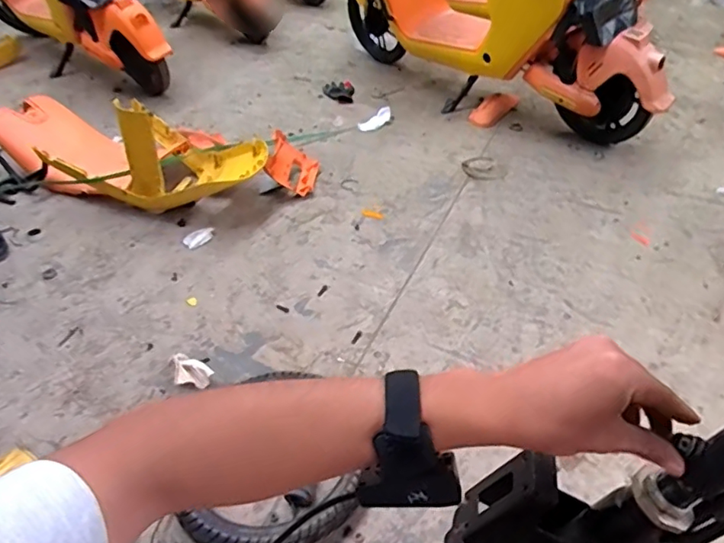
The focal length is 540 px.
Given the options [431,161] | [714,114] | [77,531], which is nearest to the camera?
[77,531]

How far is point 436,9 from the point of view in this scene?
2.225 meters

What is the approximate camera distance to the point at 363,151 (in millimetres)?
1894

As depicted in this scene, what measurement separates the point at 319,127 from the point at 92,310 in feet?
3.442

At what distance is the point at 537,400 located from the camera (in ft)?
1.093

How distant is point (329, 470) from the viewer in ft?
1.129

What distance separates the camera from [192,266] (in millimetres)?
1439

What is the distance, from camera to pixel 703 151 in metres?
1.882

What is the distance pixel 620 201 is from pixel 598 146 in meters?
0.367

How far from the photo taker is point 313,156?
1.824 metres

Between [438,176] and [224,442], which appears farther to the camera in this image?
[438,176]

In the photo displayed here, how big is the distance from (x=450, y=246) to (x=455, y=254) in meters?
0.035

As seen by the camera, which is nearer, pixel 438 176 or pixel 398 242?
pixel 398 242

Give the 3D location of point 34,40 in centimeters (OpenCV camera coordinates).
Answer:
(-129.1, -91.3, 218.9)

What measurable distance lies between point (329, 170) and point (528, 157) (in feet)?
2.292

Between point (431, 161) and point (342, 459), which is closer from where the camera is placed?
point (342, 459)

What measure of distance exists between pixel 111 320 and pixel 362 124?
1156 mm

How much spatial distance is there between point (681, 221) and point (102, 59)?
196.2cm

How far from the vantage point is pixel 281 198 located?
5.478 ft

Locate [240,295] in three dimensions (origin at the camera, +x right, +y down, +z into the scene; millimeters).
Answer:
(-301, 60, 1363)

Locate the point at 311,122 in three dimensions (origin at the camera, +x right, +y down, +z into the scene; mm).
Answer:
(-188, -565, 2059)

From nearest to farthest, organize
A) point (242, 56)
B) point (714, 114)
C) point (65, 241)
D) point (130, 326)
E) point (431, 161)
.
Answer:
point (130, 326)
point (65, 241)
point (431, 161)
point (714, 114)
point (242, 56)

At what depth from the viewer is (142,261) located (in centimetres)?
143.6
